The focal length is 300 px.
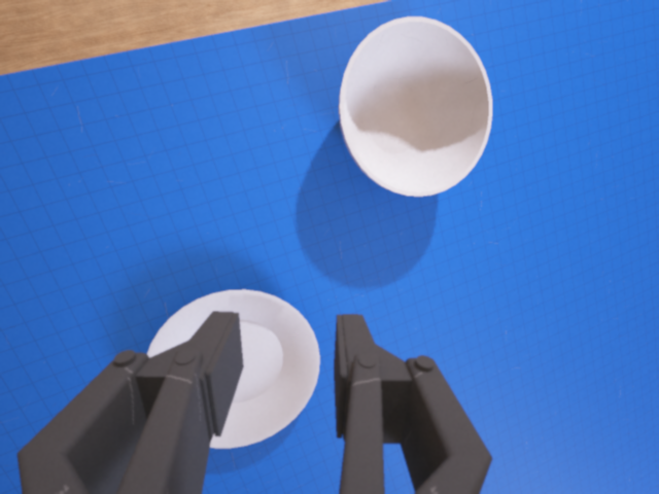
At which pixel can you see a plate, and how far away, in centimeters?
(266, 359), 27.4 centimeters

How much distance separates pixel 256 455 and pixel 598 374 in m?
0.43

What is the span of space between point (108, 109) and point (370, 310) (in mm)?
270

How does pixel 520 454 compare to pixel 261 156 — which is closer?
pixel 261 156

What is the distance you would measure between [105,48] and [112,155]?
1079 millimetres

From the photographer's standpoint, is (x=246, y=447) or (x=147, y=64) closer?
(x=147, y=64)

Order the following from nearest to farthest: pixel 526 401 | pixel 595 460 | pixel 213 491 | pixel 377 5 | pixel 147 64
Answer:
pixel 147 64 < pixel 377 5 < pixel 213 491 < pixel 526 401 < pixel 595 460

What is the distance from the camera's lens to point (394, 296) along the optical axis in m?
0.30

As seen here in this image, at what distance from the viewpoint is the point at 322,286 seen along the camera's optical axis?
0.28 metres

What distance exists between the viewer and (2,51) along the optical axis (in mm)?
903

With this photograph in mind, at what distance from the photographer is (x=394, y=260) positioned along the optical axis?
29.6 centimetres

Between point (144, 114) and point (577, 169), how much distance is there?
428 mm

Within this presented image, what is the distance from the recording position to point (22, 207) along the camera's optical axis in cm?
21.7

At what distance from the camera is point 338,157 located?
26.8cm

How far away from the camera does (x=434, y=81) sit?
0.26 m

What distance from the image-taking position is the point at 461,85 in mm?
256

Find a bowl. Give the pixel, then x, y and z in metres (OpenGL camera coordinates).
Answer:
[415,106], at (0.078, 0.128, -0.275)

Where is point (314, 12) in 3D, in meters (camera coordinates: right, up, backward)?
(-0.054, 0.852, -1.101)

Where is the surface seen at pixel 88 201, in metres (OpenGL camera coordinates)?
(-0.181, 0.034, -0.226)
